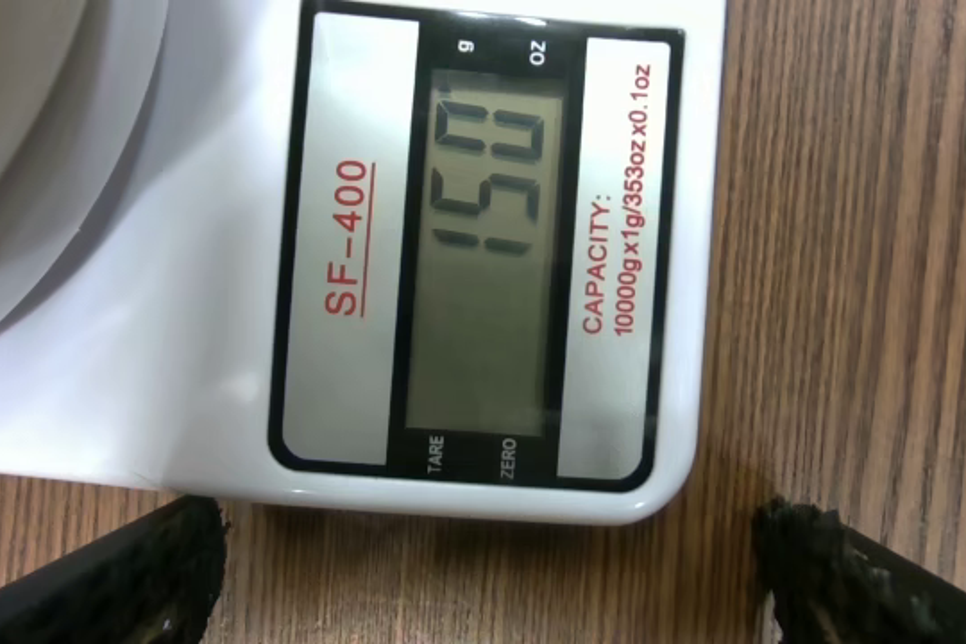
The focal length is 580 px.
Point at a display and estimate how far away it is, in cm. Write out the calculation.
Location: (483, 269)
Opposite edges: (474, 430), (497, 75)
Size in pixels = sqrt((497 - 474)^2 + (430 - 75)^2) = 356 px
Real size ≈ 5.2 cm
Distance = focal length * real size / size in pixels = 580 * 5.2 / 356 = 8.5 cm
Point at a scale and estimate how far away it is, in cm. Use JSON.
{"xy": [369, 321], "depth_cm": 8.4}
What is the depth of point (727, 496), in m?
0.100
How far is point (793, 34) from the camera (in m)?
0.099
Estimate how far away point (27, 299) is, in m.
0.085
